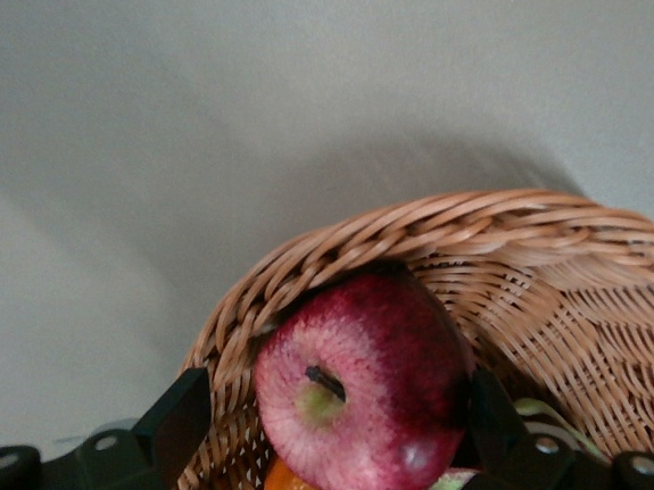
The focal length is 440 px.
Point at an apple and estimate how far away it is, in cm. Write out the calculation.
Pixel: (362, 374)
Edges: (291, 468), (446, 313)
Apparent span = sqrt((446 - 291)^2 + (468 - 313)^2) = 219 px
True span: about 7.0 cm
Depth = focal length * true span / apparent span = 440 * 7.0 / 219 = 14.1 cm
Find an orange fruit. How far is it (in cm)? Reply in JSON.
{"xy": [281, 476], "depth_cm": 17.4}
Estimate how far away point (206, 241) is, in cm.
20.8
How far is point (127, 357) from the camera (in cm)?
22.3
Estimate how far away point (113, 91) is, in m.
0.19
